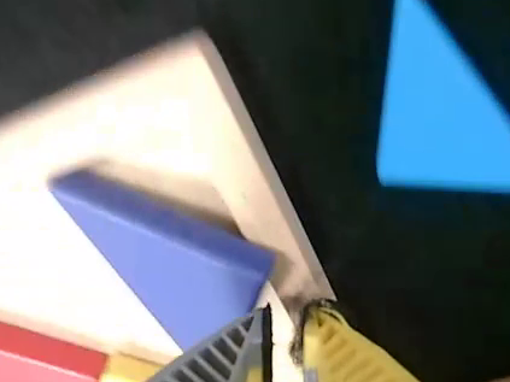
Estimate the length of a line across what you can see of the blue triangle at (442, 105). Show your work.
Actual size ≈ 2.2 cm
Endpoints: (377, 152), (481, 78)
Apparent size = √((481 − 377)² + (152 − 78)²) = 128 px
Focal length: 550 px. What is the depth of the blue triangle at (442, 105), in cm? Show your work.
Distance from the camera = focal length × actual size / apparent size = 550 × 2.2 / 128 = 9.5 cm
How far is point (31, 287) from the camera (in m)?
0.129
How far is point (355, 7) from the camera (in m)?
0.090
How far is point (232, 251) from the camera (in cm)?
11.2
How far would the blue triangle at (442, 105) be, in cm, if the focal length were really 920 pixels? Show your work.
Distance from the camera = focal length × actual size / apparent size = 920 × 2.2 / 128 = 15.8 cm
